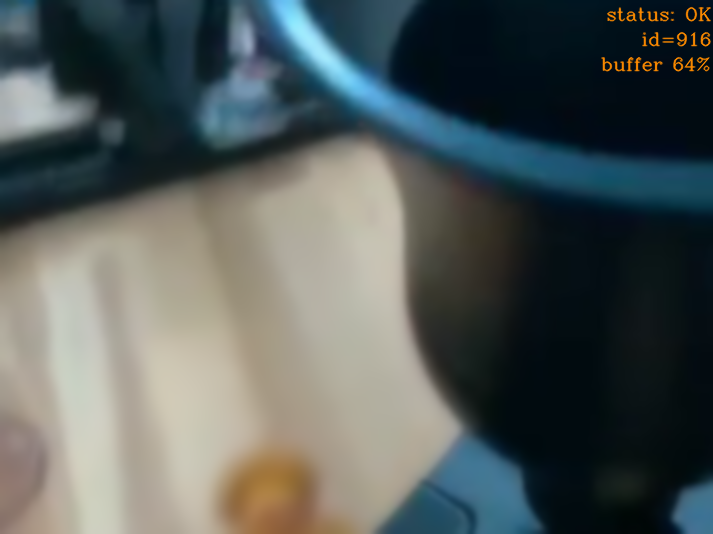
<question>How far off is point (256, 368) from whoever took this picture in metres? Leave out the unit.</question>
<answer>0.526</answer>
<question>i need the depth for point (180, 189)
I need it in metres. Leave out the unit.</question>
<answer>0.648</answer>
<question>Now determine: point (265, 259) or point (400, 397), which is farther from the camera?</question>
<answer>point (265, 259)</answer>
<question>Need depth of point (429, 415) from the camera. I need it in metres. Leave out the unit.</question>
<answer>0.486</answer>
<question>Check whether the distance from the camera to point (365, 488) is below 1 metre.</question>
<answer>Yes.</answer>
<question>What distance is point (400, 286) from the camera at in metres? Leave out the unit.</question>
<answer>0.556</answer>
